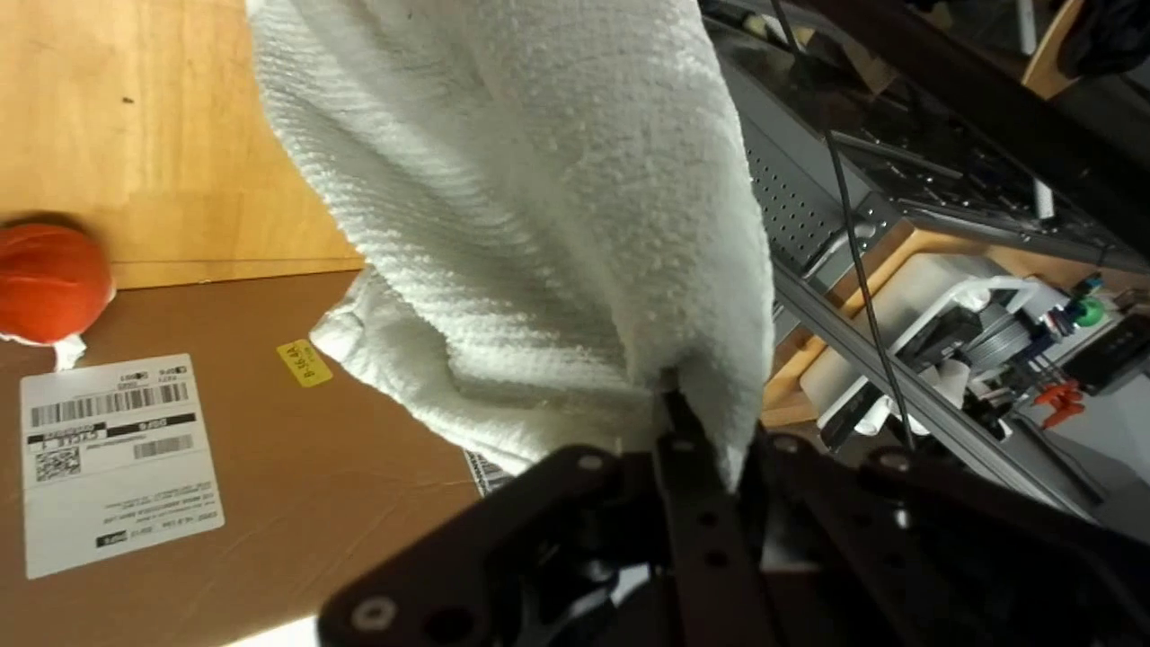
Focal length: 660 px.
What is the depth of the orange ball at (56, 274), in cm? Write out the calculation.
Real size ≈ 7.8 cm
Edges: (56, 226), (56, 341)
Size in the image = 341 - 226 = 115 px
Depth = focal length * real size / size in the image = 660 * 7.8 / 115 = 44.8 cm
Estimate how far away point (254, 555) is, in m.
0.419
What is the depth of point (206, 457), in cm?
45.3
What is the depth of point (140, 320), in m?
0.515
